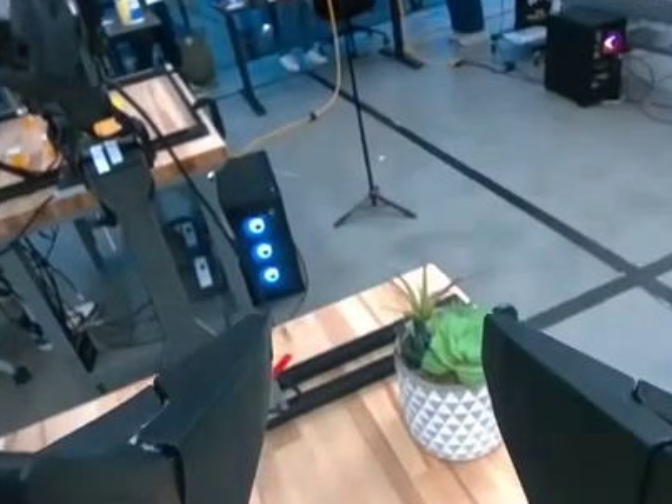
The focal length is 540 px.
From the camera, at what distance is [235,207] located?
6.648 feet

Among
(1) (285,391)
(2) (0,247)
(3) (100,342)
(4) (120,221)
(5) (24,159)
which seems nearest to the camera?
(4) (120,221)

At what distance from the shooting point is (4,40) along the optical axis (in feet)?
0.795

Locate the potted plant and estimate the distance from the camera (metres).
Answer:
[454, 378], 0.564 metres

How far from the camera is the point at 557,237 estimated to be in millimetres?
2387

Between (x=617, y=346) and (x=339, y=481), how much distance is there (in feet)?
4.990

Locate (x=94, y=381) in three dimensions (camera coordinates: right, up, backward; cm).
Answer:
(-80.8, -43.2, -181.2)

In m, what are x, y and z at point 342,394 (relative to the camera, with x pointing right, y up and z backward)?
(0.009, -0.194, -0.741)

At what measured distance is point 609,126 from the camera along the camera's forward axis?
3150mm

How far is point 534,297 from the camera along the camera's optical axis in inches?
82.45

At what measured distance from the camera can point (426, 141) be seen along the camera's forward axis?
11.348 ft

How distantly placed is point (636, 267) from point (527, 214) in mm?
579

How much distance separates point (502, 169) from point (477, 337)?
257.3 cm

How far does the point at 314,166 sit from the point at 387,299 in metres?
2.664

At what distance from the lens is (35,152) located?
180.2 centimetres

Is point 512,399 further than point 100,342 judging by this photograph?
No

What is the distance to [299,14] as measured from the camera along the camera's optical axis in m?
4.848

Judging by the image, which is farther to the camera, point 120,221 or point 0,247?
point 0,247
